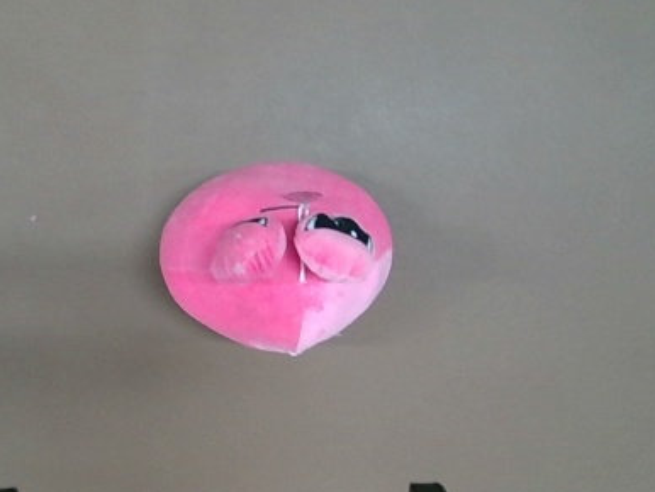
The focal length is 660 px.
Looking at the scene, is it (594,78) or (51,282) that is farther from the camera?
(594,78)

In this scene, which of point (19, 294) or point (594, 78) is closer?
point (19, 294)

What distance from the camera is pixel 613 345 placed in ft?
2.195

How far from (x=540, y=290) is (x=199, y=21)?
409 mm

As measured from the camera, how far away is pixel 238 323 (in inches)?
19.91

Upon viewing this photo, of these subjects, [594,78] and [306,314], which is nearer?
[306,314]

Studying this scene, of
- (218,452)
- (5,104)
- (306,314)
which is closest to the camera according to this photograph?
(306,314)

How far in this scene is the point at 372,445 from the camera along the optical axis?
653mm

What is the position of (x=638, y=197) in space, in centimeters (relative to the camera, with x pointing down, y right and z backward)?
(-4.6, 29.3, -65.4)

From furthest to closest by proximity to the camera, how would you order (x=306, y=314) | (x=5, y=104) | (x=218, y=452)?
1. (x=218, y=452)
2. (x=5, y=104)
3. (x=306, y=314)

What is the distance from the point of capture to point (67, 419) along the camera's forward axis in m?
0.613

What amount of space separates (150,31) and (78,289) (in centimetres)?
24.7

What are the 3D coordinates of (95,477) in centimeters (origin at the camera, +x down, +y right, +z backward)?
(22.9, -22.9, -62.3)

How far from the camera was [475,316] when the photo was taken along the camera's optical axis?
2.131ft

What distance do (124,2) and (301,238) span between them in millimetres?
298

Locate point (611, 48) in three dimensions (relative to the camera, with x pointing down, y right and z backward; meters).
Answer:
(-0.182, 0.260, -0.635)

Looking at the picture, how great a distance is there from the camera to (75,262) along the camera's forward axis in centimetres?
59.8

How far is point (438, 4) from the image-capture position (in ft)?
2.006

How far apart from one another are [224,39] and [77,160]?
0.573ft

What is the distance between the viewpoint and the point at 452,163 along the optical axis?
0.630 m

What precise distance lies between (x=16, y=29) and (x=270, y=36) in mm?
230

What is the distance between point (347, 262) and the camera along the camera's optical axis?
440 mm

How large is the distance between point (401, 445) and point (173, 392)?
0.230m
